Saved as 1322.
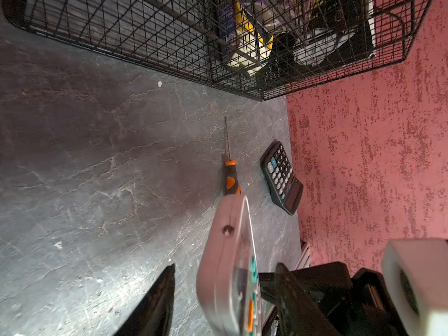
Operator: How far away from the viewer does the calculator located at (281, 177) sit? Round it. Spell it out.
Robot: eighteen inches
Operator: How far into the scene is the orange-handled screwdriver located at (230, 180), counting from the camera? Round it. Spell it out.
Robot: twelve inches
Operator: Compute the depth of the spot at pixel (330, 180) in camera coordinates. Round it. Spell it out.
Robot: twenty-three inches
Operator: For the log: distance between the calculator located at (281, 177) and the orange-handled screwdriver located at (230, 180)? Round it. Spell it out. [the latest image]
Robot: eight inches
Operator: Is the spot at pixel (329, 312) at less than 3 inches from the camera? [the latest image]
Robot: no
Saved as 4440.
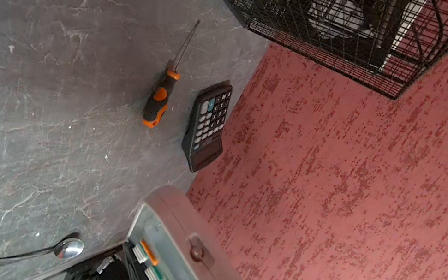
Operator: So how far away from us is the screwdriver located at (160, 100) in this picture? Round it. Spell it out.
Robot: sixteen inches
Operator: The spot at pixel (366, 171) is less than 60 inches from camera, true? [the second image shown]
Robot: yes
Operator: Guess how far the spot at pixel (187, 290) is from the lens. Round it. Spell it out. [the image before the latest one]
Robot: ten inches
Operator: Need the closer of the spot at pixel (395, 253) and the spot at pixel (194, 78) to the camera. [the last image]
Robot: the spot at pixel (194, 78)
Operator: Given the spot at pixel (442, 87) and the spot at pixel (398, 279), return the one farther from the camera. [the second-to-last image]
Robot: the spot at pixel (442, 87)
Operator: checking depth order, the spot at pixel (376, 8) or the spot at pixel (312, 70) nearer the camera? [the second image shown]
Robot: the spot at pixel (376, 8)
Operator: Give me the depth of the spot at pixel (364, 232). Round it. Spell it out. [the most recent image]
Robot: twenty-nine inches
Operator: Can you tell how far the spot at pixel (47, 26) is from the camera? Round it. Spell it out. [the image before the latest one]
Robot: six inches
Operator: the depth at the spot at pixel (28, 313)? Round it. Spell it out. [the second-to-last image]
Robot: five inches
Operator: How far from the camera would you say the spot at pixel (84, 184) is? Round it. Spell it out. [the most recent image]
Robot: fifteen inches
